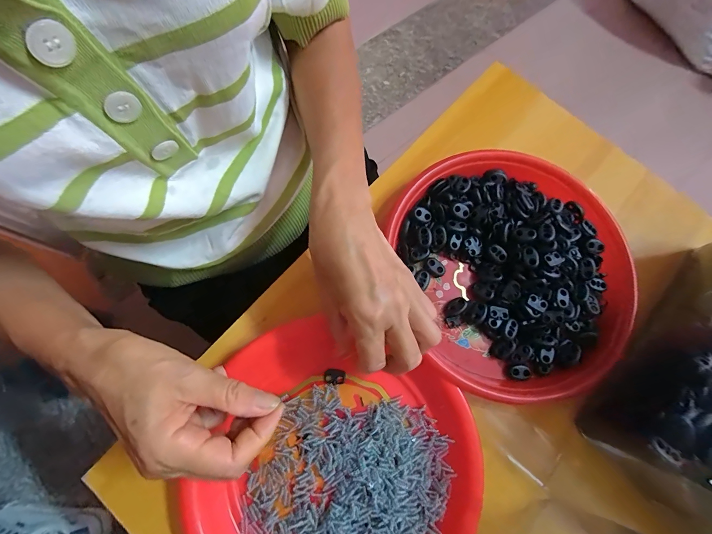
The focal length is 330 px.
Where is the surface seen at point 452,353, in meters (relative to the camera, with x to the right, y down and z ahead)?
(0.090, 0.081, 0.306)

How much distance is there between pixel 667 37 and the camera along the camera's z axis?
1161mm

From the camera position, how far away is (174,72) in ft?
0.597

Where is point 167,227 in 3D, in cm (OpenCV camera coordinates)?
(-16.7, -3.5, 29.1)

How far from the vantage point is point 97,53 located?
0.506ft

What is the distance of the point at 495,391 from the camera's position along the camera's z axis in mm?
278

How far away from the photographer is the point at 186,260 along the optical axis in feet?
1.051

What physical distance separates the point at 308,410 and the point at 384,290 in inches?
5.44

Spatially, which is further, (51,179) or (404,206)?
(404,206)

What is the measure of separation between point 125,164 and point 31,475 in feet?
2.553

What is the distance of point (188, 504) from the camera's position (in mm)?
249

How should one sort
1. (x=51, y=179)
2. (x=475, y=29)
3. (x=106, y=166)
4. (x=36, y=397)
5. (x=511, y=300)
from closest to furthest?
(x=51, y=179), (x=106, y=166), (x=511, y=300), (x=36, y=397), (x=475, y=29)

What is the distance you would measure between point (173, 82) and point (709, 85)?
1824 mm

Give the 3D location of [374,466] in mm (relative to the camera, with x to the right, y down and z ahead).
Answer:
(15, 164, 267)

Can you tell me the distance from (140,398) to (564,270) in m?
0.350

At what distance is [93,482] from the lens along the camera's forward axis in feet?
0.868

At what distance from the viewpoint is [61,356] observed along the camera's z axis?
0.669 ft

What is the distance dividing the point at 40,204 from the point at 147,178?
0.205 feet

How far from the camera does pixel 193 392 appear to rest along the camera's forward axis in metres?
0.202

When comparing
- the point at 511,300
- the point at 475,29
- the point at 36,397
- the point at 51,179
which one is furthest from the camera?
the point at 475,29

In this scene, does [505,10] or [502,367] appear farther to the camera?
[505,10]

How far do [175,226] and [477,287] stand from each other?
28.5 cm

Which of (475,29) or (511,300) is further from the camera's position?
(475,29)
